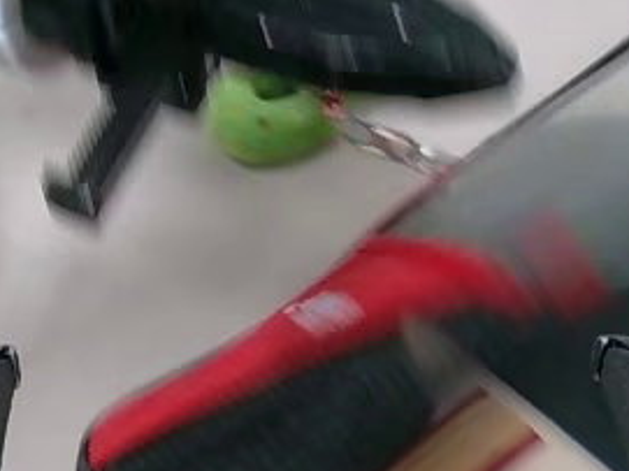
**Question:** Could you figure out which of pixel column 186, row 77 and the small green zipper tag @ column 265, row 117 is farther away?
**Answer:** The small green zipper tag @ column 265, row 117

**Question:** Could you figure out which of pixel column 61, row 312 and pixel column 402, row 29 is farther away?
**Answer:** Pixel column 61, row 312

**Question:** What's the distance from my viewpoint to pixel column 463, row 17 in inches?
**Answer:** 8.4 inches

**Question:** Give an estimate of the distance between pixel column 463, row 17 and the small green zipper tag @ column 265, row 117. In inches, please.
**Answer:** 5.6 inches

**Question:** What's the range from the camera to pixel column 458, row 80 in inches?
**Answer:** 8.3 inches

**Question:** Q: distance between pixel column 402, row 29 and pixel column 152, row 31 in inches?
**Answer:** 2.3 inches

